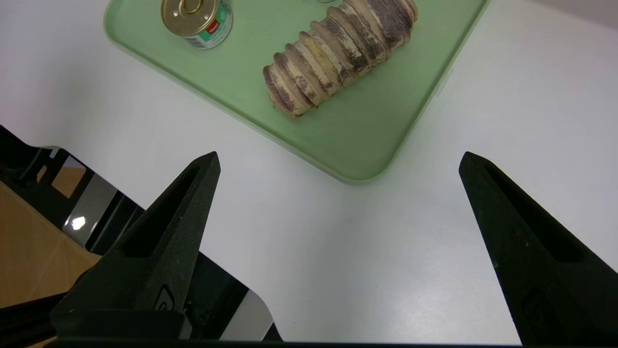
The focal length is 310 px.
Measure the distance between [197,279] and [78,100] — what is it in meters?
0.281

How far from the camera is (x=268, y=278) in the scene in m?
0.312

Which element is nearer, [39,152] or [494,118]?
[494,118]

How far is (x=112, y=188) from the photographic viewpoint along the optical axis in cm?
48.4

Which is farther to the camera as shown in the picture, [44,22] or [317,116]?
[44,22]

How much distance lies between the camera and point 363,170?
299 millimetres

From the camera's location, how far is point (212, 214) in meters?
0.332

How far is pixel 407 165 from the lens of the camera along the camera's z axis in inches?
11.50

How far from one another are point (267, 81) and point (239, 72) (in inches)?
2.61

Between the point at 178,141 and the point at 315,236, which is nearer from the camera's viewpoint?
the point at 315,236

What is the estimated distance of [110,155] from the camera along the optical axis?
36.7cm

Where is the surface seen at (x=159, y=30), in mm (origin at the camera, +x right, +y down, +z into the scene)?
(-178, -170, 364)

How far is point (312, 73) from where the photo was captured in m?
0.273

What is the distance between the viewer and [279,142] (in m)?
0.312

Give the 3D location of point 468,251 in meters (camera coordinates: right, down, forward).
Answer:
(0.138, 0.066, 0.274)

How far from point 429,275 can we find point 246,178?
0.199 metres

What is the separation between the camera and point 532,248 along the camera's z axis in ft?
0.239

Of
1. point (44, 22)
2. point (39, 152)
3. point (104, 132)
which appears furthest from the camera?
point (39, 152)

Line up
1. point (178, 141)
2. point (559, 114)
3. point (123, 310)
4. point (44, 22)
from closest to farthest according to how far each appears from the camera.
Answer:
point (123, 310) < point (559, 114) < point (178, 141) < point (44, 22)

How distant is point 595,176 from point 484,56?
137 millimetres

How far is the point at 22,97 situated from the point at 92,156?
0.143 meters

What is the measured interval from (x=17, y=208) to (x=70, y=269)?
409mm

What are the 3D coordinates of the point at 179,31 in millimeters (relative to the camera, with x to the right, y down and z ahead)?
(-134, -147, 317)
